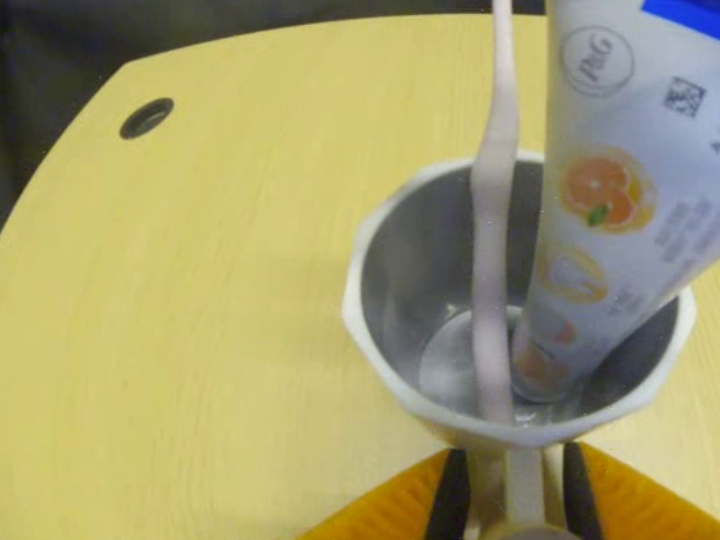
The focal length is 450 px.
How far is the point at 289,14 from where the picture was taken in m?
0.450

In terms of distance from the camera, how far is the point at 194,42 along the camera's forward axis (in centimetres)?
49.7

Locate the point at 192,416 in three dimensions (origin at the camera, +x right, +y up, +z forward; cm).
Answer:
(-8.5, -7.6, 19.0)

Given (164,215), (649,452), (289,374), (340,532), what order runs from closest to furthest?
(340,532)
(649,452)
(289,374)
(164,215)

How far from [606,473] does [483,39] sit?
0.341 metres

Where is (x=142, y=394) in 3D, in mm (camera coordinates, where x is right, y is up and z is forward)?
(-119, -71, 203)

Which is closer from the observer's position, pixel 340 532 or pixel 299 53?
pixel 340 532

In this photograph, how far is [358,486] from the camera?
152 millimetres

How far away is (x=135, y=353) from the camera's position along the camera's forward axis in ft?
0.708

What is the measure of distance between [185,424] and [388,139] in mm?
206

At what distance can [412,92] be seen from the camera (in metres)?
0.272

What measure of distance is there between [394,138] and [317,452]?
0.193m

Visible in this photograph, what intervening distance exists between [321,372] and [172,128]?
0.833 ft

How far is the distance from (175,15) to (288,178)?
0.440 metres

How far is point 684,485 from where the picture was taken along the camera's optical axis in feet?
0.388

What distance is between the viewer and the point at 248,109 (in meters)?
0.301

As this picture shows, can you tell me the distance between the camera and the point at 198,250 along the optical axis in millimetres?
238

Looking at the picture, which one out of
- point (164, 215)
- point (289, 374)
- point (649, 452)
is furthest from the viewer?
point (164, 215)

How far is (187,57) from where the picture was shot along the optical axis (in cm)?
38.8

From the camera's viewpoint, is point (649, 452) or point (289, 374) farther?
point (289, 374)

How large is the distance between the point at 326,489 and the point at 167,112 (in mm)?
334

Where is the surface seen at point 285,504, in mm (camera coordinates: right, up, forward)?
(-38, -105, 155)

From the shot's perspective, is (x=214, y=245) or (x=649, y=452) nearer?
(x=649, y=452)
